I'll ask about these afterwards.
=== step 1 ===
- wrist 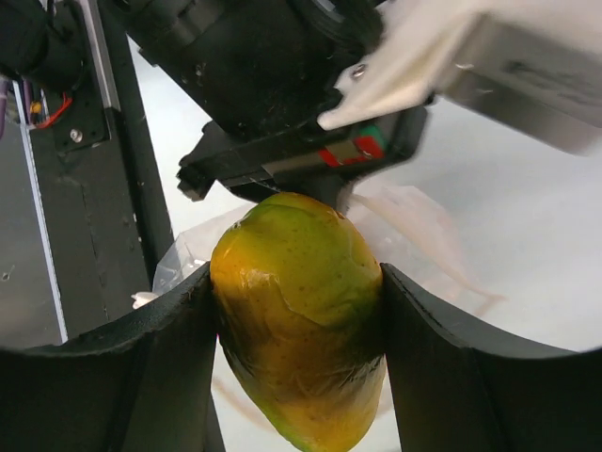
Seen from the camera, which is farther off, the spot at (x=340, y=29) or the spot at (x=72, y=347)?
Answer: The spot at (x=340, y=29)
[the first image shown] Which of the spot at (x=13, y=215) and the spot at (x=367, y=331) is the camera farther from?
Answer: The spot at (x=13, y=215)
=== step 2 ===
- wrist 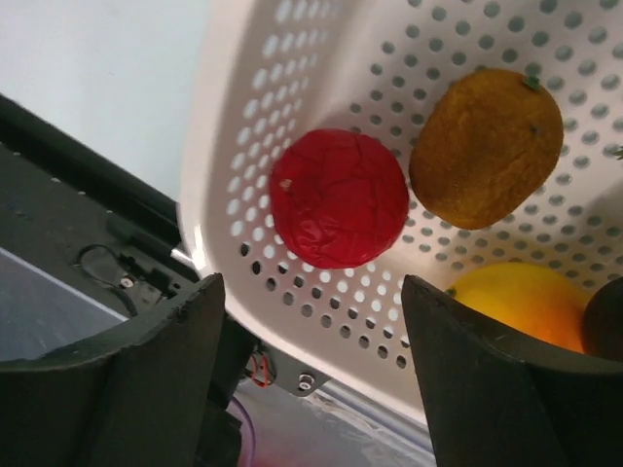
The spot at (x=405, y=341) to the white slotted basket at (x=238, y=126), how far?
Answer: 14.6 cm
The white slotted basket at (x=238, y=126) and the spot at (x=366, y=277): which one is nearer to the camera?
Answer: The white slotted basket at (x=238, y=126)
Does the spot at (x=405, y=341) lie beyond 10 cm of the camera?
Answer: Yes
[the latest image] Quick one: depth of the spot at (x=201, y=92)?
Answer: 12.0 cm
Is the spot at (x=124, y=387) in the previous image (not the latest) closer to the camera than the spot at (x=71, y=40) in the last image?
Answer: Yes
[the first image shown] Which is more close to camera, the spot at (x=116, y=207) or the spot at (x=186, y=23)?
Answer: The spot at (x=186, y=23)
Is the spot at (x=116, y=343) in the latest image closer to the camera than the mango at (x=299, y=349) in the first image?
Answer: Yes
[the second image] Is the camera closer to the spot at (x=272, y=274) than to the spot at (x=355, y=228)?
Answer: No
